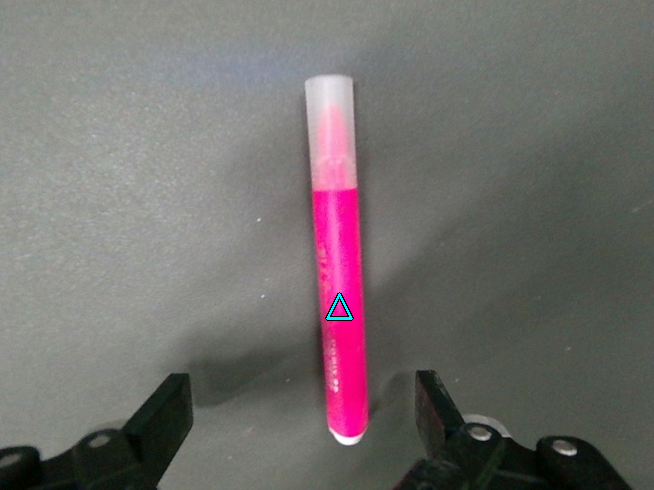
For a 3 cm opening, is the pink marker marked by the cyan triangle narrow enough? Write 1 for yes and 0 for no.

1

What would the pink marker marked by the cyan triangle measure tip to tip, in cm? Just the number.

13.3

